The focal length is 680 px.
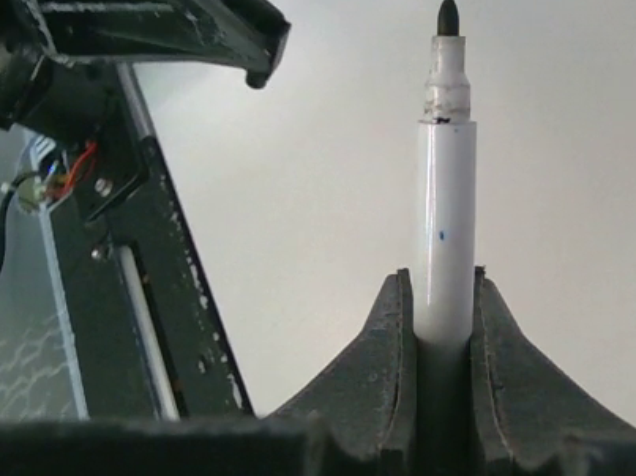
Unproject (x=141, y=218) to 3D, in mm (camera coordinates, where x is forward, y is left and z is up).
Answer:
(570, 134, 16)

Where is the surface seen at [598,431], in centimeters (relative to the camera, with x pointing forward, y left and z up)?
(6.8, -2.9, -2.1)

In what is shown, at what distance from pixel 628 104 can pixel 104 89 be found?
45.5 cm

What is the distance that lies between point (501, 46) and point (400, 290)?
1.108ft

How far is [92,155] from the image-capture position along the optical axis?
2.042 ft

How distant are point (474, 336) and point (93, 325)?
1.608 feet

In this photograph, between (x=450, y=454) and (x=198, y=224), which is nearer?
(x=450, y=454)

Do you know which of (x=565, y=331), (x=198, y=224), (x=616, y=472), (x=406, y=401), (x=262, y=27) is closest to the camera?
(x=616, y=472)

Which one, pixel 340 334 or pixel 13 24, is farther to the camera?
pixel 340 334

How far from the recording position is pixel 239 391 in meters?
0.457

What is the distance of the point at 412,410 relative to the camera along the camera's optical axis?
79 mm

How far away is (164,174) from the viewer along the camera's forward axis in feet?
1.889

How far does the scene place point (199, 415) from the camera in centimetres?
46.8

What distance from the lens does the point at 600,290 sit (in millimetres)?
336

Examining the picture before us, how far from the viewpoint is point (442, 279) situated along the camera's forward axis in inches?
4.02

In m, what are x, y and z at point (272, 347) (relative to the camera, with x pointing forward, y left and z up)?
(0.453, 0.027, -0.070)

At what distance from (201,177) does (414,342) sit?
459 millimetres

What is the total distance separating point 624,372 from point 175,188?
37.1 centimetres

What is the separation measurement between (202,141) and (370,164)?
0.166 meters

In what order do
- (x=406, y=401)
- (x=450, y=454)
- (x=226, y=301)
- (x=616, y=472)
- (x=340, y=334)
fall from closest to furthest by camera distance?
(x=616, y=472)
(x=406, y=401)
(x=450, y=454)
(x=340, y=334)
(x=226, y=301)

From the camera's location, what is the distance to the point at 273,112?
526mm

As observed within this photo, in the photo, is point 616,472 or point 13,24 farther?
point 13,24

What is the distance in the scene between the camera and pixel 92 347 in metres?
0.548
